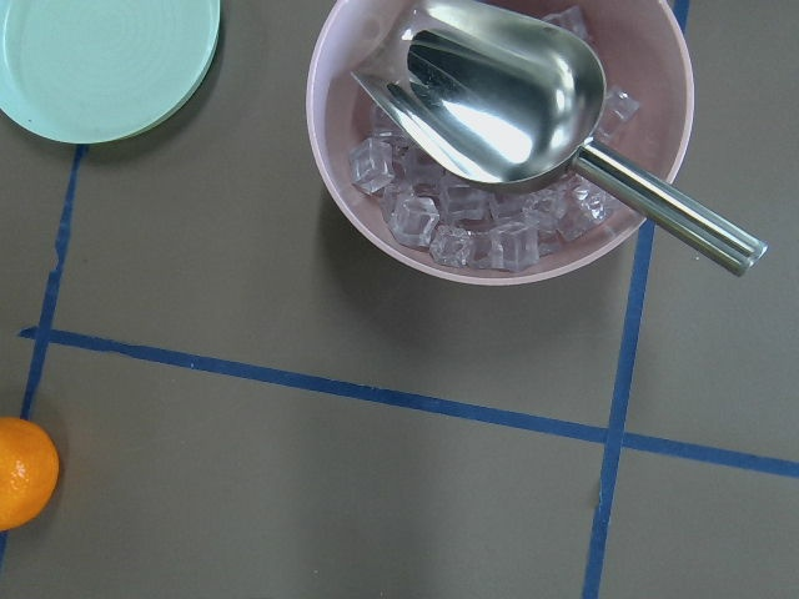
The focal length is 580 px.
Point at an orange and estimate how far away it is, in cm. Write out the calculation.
Position in the image: (29, 456)
Endpoints: (29, 422), (29, 519)
Size in the image = 519 - 422 = 97 px
Real size ≈ 6.3 cm
Distance = focal length × real size / size in the image = 580 × 6.3 / 97 = 37.7 cm
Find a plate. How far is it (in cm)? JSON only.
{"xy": [95, 71], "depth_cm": 41.9}
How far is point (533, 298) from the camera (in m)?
0.387
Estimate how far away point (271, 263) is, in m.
0.403
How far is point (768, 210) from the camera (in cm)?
37.9
